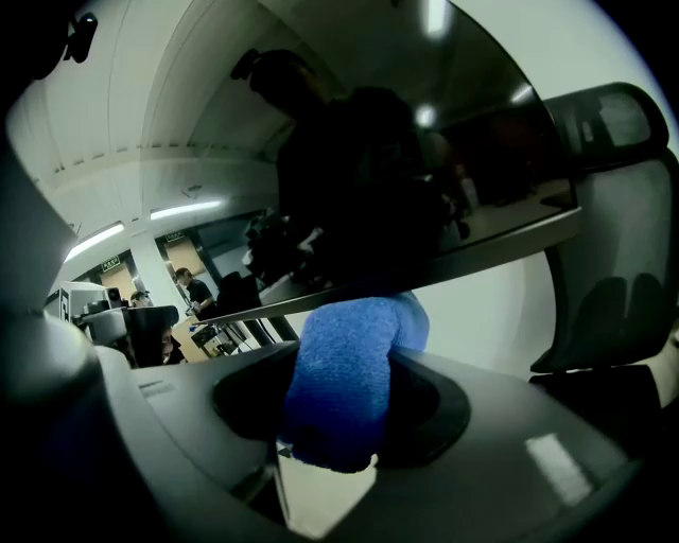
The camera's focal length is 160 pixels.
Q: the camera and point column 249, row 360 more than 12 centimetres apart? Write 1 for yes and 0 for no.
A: 0
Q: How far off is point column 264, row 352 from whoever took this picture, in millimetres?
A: about 72 millimetres
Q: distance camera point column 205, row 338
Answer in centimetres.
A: about 130.5 centimetres
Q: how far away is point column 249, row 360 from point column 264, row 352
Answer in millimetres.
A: about 12 millimetres
